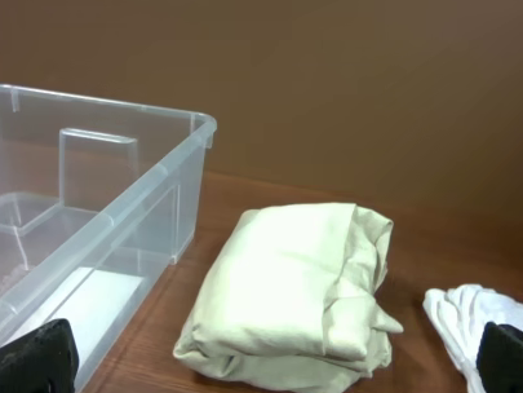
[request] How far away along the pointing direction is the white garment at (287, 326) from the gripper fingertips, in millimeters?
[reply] 144 mm forward.
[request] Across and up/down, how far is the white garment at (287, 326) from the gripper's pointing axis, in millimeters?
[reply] 1 mm left, 128 mm down.
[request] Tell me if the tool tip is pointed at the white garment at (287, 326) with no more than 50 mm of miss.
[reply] no
